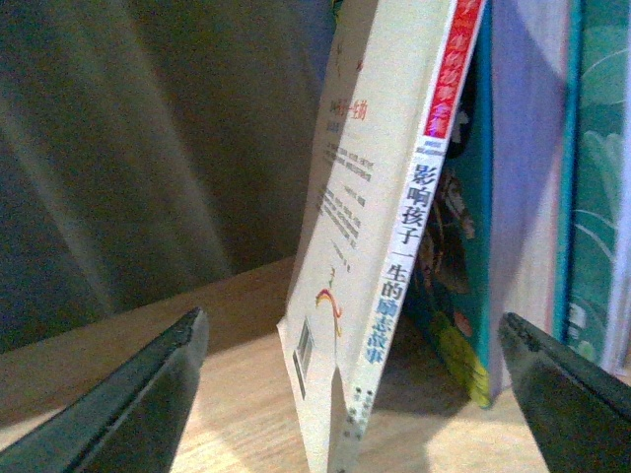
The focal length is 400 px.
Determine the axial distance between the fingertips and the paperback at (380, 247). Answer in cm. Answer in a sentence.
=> The along-axis distance from the fingertips to the paperback at (380, 247) works out to 2.4 centimeters.
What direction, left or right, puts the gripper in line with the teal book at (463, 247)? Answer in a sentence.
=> Relative to the gripper, the teal book at (463, 247) is on the right.
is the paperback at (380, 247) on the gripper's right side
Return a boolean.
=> true
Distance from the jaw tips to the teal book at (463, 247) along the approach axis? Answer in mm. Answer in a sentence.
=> Measured along the approach axis, the fingertips are short of the teal book at (463, 247) by 67 millimeters.
